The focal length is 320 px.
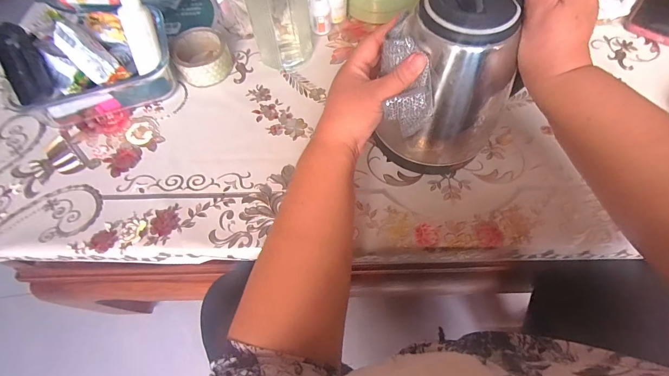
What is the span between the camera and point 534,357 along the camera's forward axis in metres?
0.30

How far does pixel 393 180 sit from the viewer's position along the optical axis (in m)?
0.42

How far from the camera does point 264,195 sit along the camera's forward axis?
1.366 feet

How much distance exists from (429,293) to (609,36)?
2.064 ft

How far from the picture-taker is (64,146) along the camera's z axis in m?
0.46

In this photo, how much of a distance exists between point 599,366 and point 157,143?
0.54 meters

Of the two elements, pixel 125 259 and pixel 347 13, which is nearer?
pixel 125 259

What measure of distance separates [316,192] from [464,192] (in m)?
0.21

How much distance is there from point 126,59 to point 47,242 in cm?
26.8

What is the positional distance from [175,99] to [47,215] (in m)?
0.23

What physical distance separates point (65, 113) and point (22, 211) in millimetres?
142

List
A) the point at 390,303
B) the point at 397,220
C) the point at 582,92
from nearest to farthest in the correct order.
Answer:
the point at 582,92 < the point at 397,220 < the point at 390,303

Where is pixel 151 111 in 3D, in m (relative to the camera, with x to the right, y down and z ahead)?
(-0.276, -0.115, 0.488)

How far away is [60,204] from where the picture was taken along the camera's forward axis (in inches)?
16.54

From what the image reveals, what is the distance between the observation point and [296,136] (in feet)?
1.51

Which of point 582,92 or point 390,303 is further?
point 390,303

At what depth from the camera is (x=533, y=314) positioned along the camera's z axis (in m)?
0.51

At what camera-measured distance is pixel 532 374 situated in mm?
228

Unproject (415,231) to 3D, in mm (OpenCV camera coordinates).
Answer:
(96, 52, 386)

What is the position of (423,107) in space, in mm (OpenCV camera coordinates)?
(85, -77, 308)

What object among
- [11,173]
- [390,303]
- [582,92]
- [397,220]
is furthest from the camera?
[390,303]

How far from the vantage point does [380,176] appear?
422 mm
